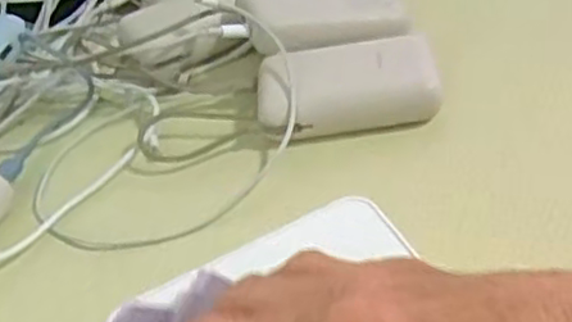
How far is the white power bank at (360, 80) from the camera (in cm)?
46.6
